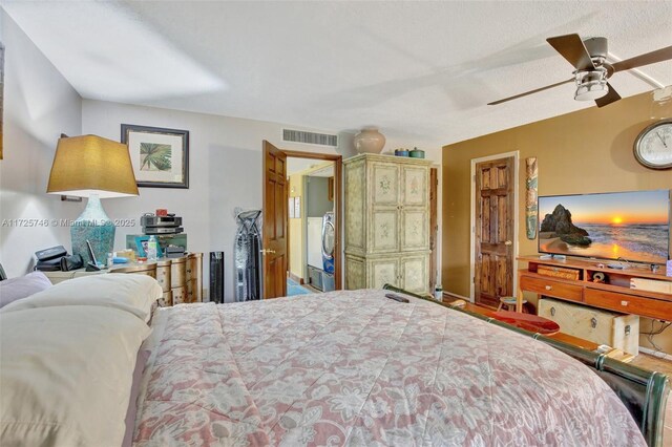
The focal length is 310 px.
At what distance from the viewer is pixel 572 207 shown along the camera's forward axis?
3.43 meters

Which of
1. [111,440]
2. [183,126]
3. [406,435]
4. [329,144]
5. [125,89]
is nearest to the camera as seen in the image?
[111,440]

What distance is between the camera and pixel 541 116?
3574 mm

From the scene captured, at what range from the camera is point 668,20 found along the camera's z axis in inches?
71.0

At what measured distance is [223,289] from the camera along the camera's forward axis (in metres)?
3.41

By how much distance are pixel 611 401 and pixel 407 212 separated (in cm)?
305

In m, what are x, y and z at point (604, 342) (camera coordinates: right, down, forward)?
(2.45, 1.09, 2.83)

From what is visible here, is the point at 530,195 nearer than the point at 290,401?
No

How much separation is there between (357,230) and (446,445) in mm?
3182

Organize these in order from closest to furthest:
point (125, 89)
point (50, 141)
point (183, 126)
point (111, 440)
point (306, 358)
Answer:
point (111, 440) < point (306, 358) < point (50, 141) < point (125, 89) < point (183, 126)

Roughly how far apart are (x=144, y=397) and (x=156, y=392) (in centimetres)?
3

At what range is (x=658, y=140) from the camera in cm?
284

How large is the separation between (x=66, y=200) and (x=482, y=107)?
3.86m

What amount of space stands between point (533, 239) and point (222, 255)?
146 inches

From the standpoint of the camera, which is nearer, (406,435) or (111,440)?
(111,440)

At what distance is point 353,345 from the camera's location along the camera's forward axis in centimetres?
126

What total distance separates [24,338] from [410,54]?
7.72ft

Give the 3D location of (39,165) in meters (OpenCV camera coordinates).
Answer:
(-1.97, -0.39, 2.06)

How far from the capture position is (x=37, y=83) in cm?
203

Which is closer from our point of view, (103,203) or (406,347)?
(406,347)

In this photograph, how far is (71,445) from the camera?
1.62 ft

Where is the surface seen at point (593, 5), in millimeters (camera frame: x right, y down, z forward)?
(1388, -1173, 1668)

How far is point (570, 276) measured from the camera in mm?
3113
